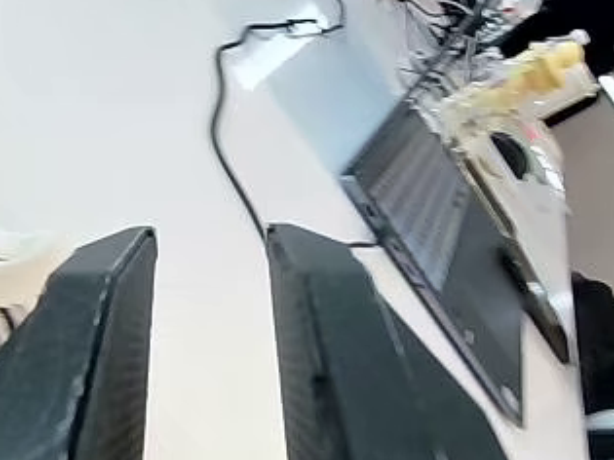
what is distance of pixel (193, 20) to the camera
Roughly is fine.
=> 0.44 m or so.
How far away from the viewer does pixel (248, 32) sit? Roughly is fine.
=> Maybe 0.51 m.
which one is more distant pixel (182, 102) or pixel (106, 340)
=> That would be pixel (182, 102).
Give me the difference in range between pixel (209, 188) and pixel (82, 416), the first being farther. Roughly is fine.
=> Something like 0.29 m.
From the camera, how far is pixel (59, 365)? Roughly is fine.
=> Around 0.06 m.
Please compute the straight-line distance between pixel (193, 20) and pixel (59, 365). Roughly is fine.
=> Straight line: 0.42 m.
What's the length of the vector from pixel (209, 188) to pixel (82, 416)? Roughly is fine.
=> Best guess: 0.30 m.
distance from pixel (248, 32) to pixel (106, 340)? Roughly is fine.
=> That's roughly 0.49 m.
